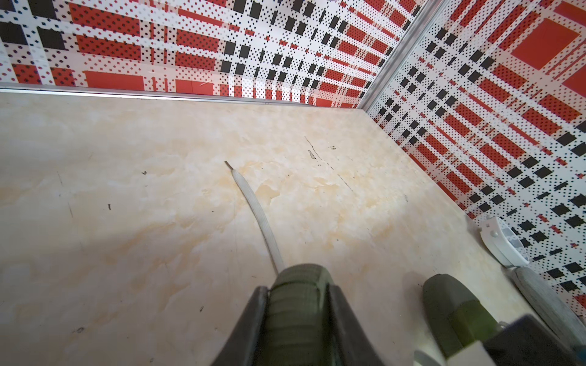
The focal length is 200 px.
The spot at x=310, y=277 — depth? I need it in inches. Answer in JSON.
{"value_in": 3.3}
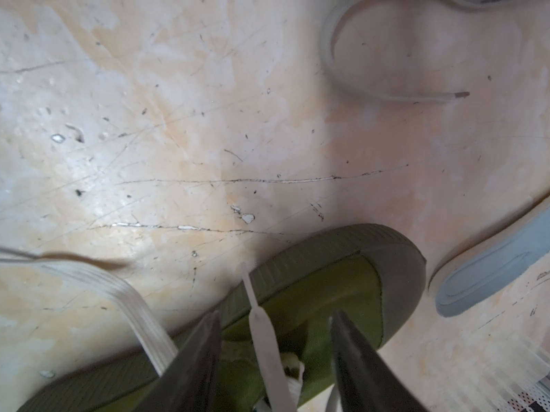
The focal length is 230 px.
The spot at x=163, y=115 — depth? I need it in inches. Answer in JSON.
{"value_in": 4.0}
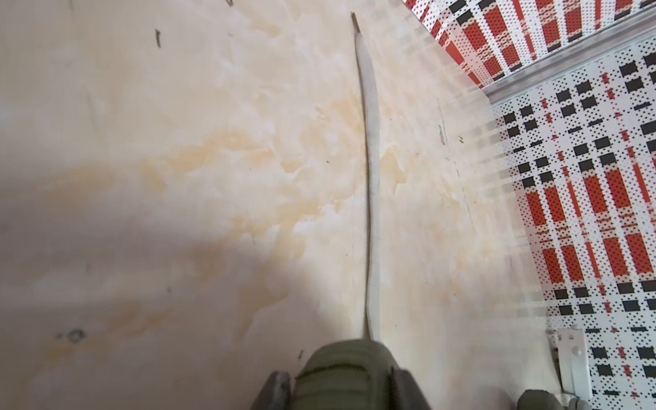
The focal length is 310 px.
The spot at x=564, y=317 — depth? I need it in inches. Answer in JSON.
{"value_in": 24.3}
